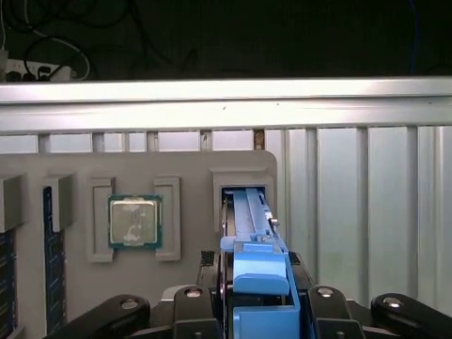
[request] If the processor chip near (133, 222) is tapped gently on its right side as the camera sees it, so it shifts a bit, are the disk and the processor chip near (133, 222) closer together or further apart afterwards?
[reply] further apart
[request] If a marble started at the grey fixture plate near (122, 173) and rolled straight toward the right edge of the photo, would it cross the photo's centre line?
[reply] yes
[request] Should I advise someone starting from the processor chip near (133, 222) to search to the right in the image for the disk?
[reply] yes
